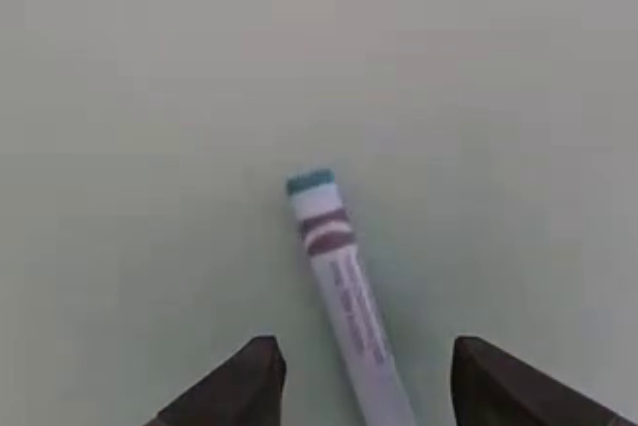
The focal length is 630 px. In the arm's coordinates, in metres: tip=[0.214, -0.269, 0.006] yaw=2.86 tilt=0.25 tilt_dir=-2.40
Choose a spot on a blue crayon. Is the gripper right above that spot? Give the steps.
Blue crayon: at (366, 345)
Going straight down, the gripper lands at: (367, 368)
Gap right in the picture ≈ -0.001 m
Gap up in the picture ≈ 0.005 m
Picture right, in the arm's axes = (cos(yaw), sin(yaw)) = (cos(2.86), sin(2.86)) = (-0.961, 0.278)
Picture up, in the arm's axes = (-sin(yaw), cos(yaw)) = (-0.278, -0.961)
Move = gap right * picture right + gap up * picture up = -0.001 * (-0.961, 0.278) + 0.005 * (-0.278, -0.961) = (0.000, -0.005) m
Goal = tip + move = (0.214, -0.269) + (0.000, -0.005) = (0.214, -0.274) m
Distance to move = sqrt(0.000^2 + (-0.005)^2) = 0.005 m
Lined up (within 0.02 m)? 0.005 < 0.02, so yes
